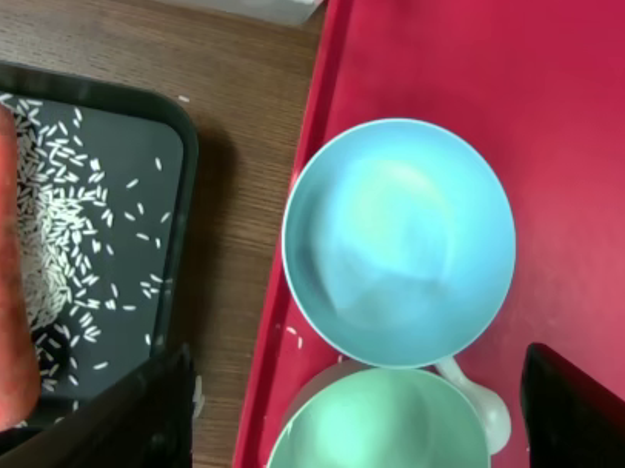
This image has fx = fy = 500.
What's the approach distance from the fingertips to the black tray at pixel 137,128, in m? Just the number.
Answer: 0.174
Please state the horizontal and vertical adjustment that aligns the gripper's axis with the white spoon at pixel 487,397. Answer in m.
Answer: right: 0.078, down: 0.180
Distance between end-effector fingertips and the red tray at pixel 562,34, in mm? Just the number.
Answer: 290
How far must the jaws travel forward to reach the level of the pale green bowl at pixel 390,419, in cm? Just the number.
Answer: 13.5
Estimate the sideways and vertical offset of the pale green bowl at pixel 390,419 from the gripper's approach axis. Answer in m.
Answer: right: 0.017, down: 0.179
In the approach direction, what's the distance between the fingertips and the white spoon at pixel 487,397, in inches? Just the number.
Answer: 6.0
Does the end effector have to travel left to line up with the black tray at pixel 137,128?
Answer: yes
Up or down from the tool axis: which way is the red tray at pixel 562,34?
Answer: up
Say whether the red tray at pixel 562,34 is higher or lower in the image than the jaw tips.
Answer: higher
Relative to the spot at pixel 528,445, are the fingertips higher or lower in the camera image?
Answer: higher
